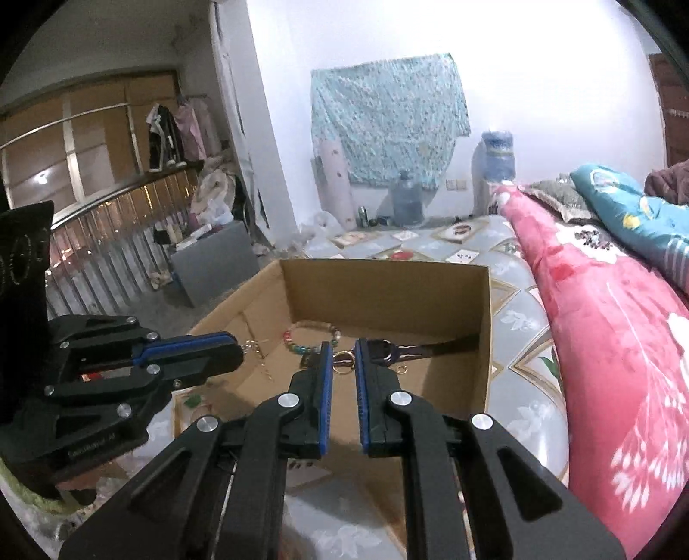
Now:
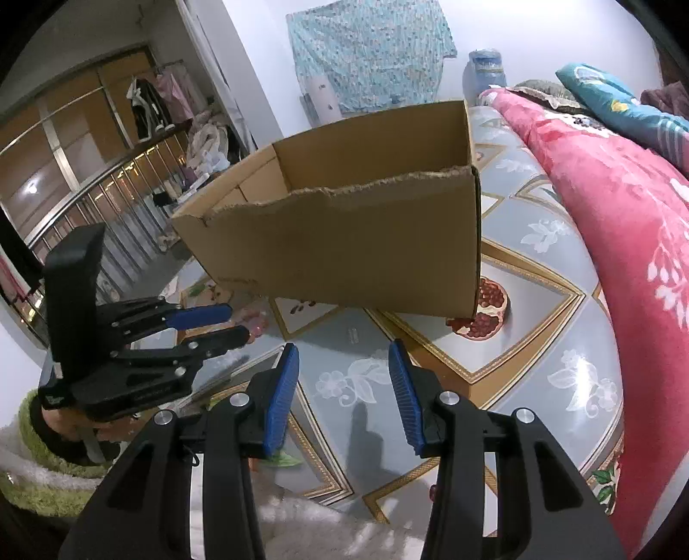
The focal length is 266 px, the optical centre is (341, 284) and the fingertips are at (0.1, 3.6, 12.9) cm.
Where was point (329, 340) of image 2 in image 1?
[322, 502]
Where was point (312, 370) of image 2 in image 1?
[308, 525]
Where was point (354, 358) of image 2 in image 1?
[343, 523]
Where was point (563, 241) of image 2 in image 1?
[545, 427]
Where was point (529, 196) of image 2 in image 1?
[526, 369]
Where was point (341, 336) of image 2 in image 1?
[333, 501]
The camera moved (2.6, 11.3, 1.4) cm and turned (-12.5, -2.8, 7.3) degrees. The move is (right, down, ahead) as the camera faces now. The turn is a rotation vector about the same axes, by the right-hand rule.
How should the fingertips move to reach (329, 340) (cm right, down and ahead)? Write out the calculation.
Match in image 1: (322, 502)
Lens distortion: too large to triangulate
Depth by eye ≈ 20.7 cm
Right of the camera = (x - centre x) * depth / focal length = (329 - 341) * 20.7 / 266 = -0.9 cm
Down from the camera = (y - centre y) * depth / focal length = (340 - 284) * 20.7 / 266 = 4.4 cm
Offset = (right, down, depth) - fingertips = (-0.9, 4.4, 20.7) - (0.1, 3.6, 12.9) = (-1.0, 0.8, 7.8) cm
Between the fingers? no
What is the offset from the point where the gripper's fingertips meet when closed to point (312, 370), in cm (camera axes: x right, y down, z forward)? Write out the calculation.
Match in image 1: (308, 525)
Lens distortion: too large to triangulate
Depth by eye ≈ 19.1 cm
Right of the camera ≈ -2.2 cm
Down from the camera ≈ 6.4 cm
Offset = (right, down, depth) - fingertips = (-2.2, 6.4, 19.1) - (0.1, 3.6, 12.9) = (-2.3, 2.8, 6.2) cm
Between the fingers? no
